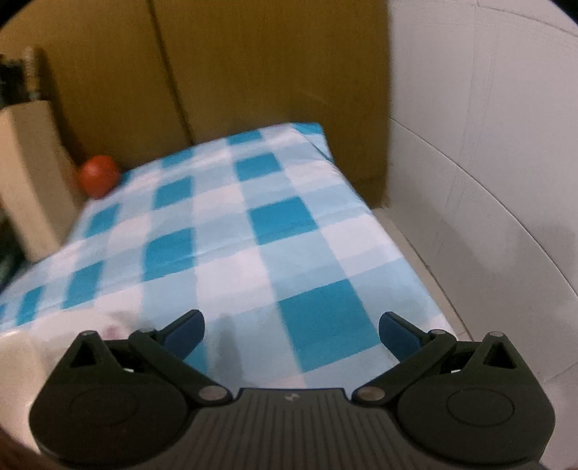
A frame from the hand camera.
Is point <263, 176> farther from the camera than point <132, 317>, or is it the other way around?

point <263, 176>

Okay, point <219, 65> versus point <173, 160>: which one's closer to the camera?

point <219, 65>

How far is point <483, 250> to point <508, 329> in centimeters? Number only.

13.0

